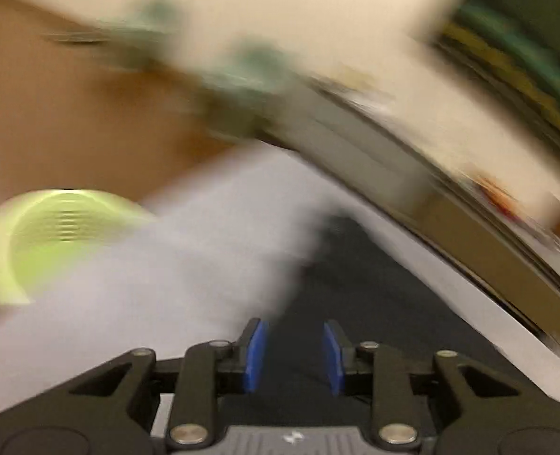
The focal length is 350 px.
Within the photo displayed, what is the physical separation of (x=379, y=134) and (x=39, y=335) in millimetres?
1362

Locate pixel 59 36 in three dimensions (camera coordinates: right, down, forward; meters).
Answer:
(-1.399, -1.228, 1.654)

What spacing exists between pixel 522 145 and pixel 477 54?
48.2 centimetres

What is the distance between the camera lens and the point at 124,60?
1698 mm

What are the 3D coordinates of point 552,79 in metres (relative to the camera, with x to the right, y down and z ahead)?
(1.206, -0.698, 1.117)

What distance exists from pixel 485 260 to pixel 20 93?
2144 mm

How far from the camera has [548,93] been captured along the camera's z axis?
115.4 cm

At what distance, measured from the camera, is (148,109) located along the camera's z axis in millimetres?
1470

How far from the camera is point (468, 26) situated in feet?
3.93

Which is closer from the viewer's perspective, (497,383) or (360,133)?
(497,383)

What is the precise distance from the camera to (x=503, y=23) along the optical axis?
1.12 m

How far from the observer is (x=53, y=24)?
1765 mm

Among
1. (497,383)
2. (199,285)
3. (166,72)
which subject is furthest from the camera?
(166,72)

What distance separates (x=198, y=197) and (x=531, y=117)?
1.59 metres

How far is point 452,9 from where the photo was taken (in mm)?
1192

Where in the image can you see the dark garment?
(340, 306)

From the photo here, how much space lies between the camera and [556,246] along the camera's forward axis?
3.961 ft

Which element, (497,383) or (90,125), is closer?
(497,383)
